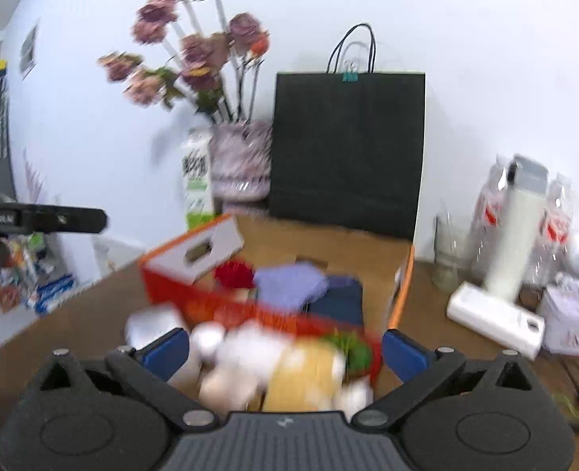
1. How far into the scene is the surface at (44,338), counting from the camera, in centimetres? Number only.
30.1
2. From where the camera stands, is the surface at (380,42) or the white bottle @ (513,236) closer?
white bottle @ (513,236)
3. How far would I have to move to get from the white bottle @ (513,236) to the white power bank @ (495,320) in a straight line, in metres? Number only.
0.120
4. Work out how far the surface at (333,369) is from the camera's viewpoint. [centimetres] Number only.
22.8
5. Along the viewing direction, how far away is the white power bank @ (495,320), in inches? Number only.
12.2
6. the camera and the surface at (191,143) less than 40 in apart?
Yes.
